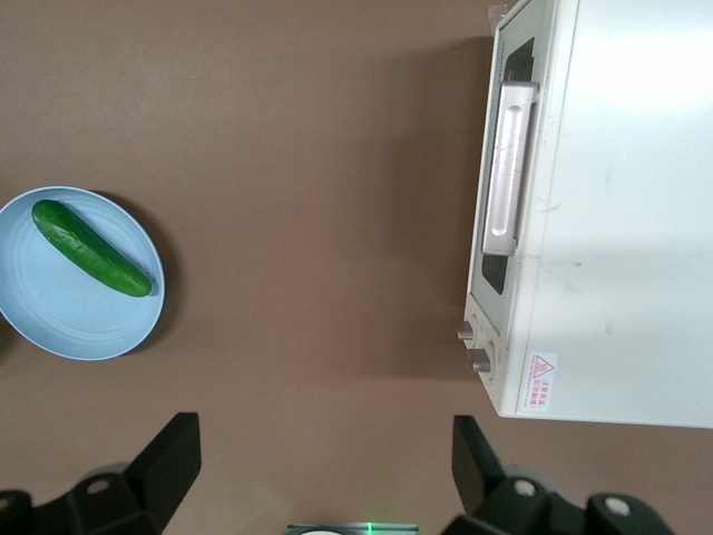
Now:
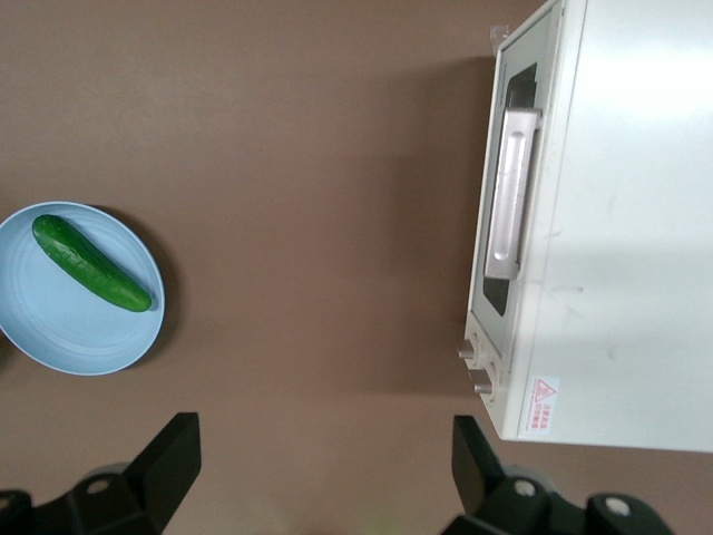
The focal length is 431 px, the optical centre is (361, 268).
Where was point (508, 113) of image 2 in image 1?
[505, 87]
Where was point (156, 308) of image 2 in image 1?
[156, 293]
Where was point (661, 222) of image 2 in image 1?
[659, 195]
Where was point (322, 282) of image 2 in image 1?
[321, 266]
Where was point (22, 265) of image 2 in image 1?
[23, 251]
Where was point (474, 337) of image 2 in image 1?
[473, 318]
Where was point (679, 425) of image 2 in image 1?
[677, 400]
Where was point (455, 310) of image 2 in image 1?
[454, 293]
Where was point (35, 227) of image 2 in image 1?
[34, 212]
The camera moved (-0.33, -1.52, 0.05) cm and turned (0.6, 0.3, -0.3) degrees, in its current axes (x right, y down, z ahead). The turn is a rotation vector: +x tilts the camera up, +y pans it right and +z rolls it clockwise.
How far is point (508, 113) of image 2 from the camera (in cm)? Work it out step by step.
Same point in image 1: (505, 87)
Lens distortion: small
Corrected for the turn = (505, 87) rotated by (-0.6, -0.3, 0.3) degrees = (503, 93)
Parallax in y = 93 − 113 = -20 px
Pixels from centre = 93 − 268 = -175 px
Depth = (focal length × move down − pixels from centre × move ahead) / parallax = (431 × (-1.52) − (-175) × 0.05) / (-20) = (-655.12 − (-8.75)) / (-20) = -646.37 / (-20) = 32.3 cm
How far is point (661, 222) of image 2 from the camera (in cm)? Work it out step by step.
Same point in image 1: (659, 195)
Lens distortion: small
Corrected for the turn = (659, 195) rotated by (-0.6, -0.3, 0.3) degrees = (656, 201)
Parallax in y = 201 − 222 = -21 px
Pixels from centre = 201 − 268 = -67 px
Depth = (focal length × move down − pixels from centre × move ahead) / parallax = (431 × (-1.52) − (-67) × 0.05) / (-21) = (-655.12 − (-3.35)) / (-21) = -651.77 / (-21) = 31.0 cm
